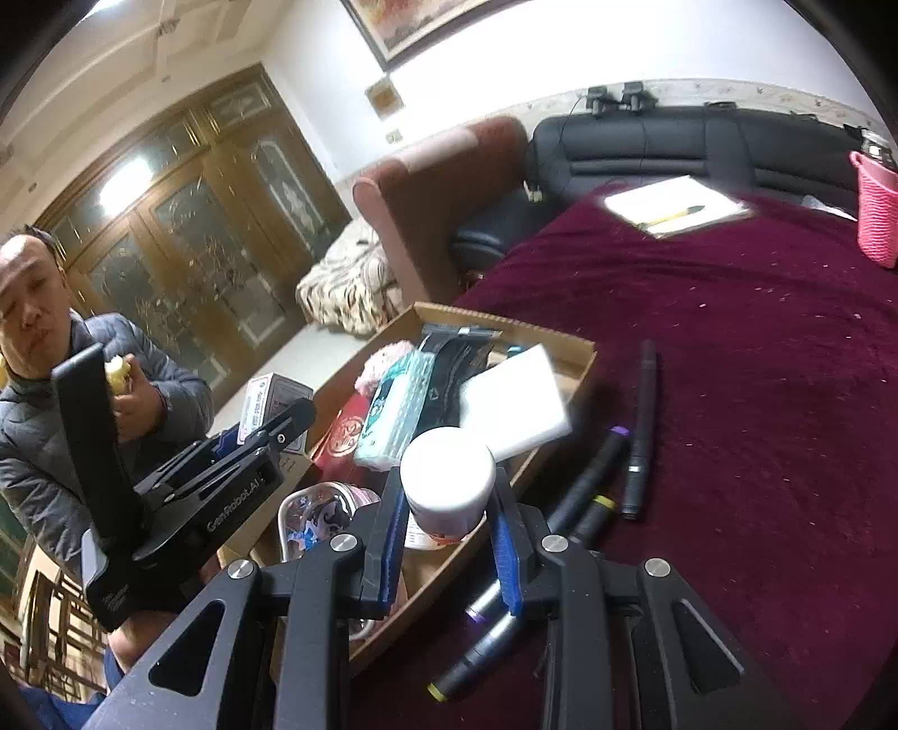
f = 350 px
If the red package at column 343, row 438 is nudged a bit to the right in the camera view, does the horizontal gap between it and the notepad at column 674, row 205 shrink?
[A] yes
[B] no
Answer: [A]
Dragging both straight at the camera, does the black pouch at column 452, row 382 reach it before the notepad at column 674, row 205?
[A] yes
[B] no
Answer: [A]
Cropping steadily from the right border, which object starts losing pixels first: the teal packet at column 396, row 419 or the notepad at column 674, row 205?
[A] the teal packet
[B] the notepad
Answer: [B]
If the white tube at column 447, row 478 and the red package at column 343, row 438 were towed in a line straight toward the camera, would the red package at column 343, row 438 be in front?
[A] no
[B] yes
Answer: [A]
